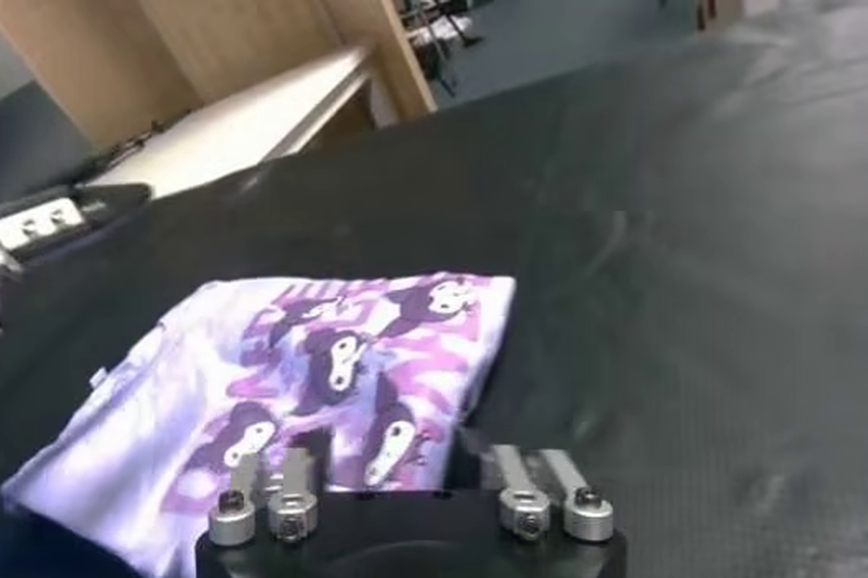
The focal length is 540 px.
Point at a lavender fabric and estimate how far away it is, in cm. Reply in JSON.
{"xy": [275, 358], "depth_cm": 29.8}
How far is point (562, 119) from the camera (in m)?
0.43
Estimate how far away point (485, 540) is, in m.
0.14
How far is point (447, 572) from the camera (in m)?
0.13
